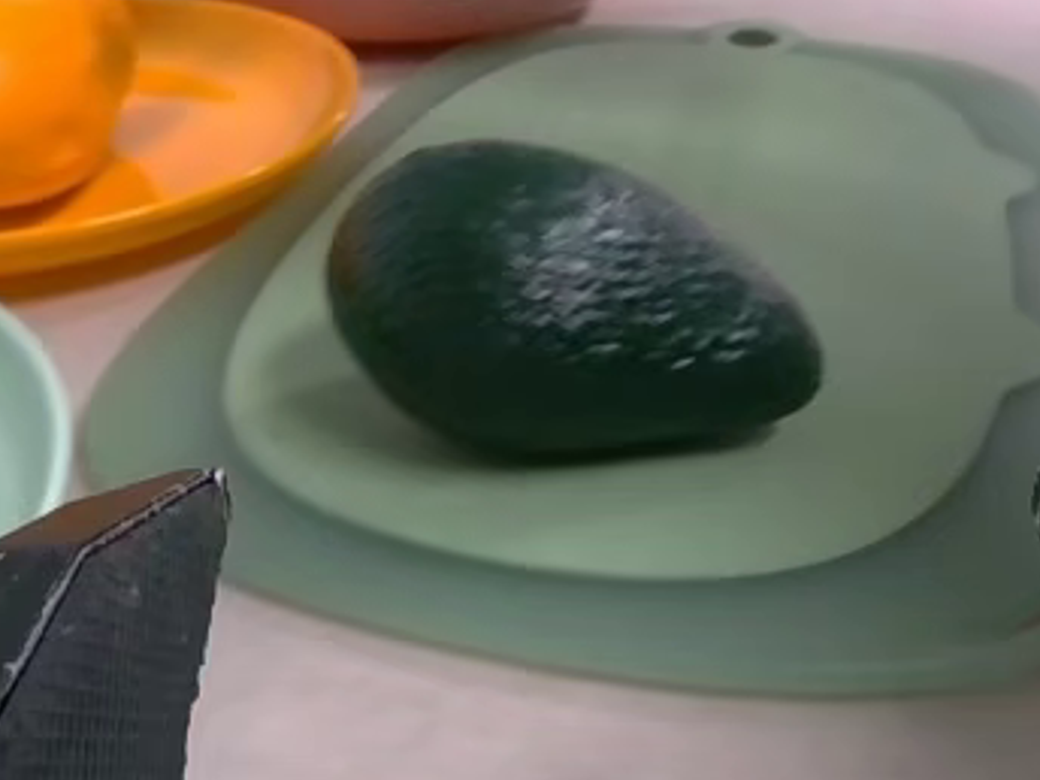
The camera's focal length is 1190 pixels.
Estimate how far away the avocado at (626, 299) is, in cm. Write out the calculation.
Physical span ≈ 8.5 cm
Endpoints: (331, 299), (790, 299)
Span in pixels = 790 - 331 = 459 px
Distance = focal length · physical span / span in pixels = 1190 · 8.5 / 459 = 22.0 cm
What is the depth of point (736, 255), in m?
0.225
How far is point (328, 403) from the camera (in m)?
0.232
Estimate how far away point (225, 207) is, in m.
0.296
